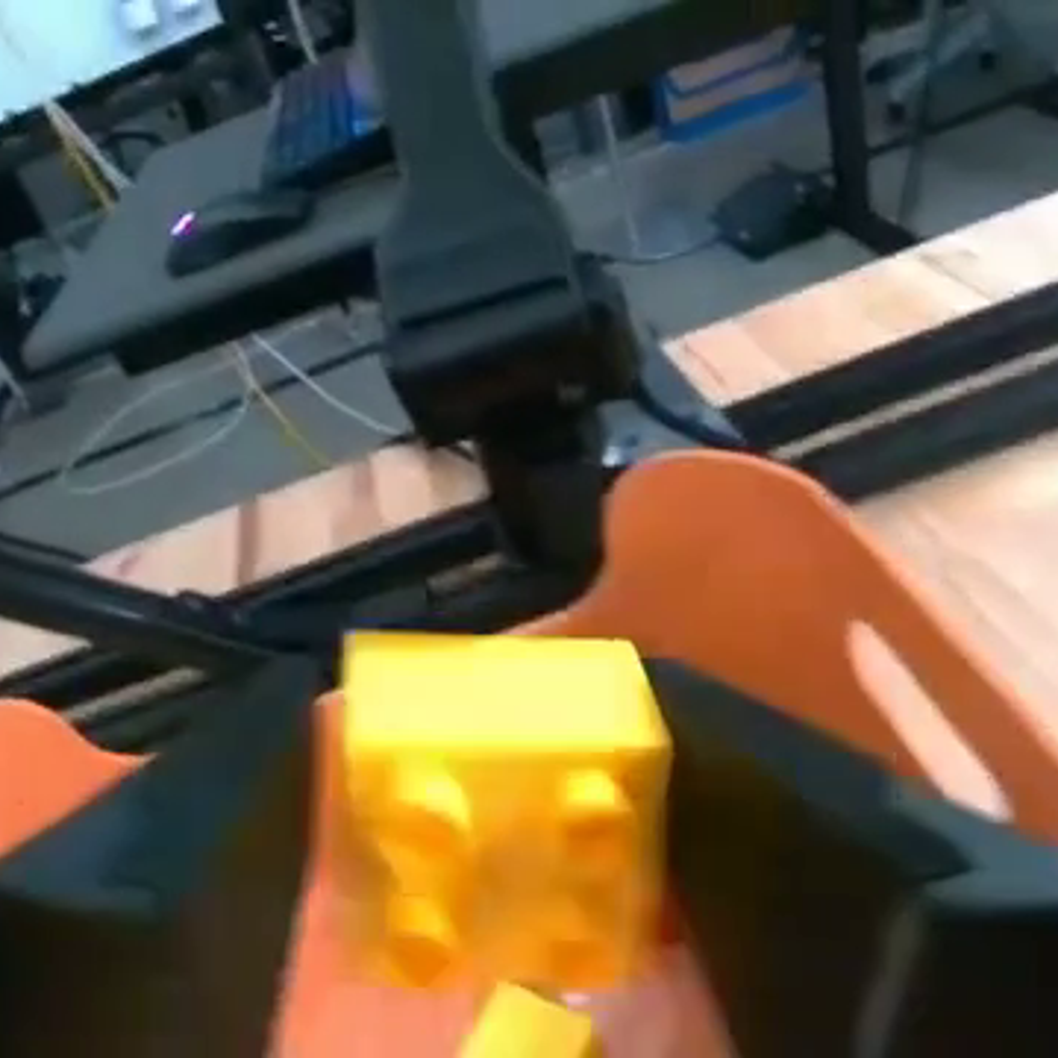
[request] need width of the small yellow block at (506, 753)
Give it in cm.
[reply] 3
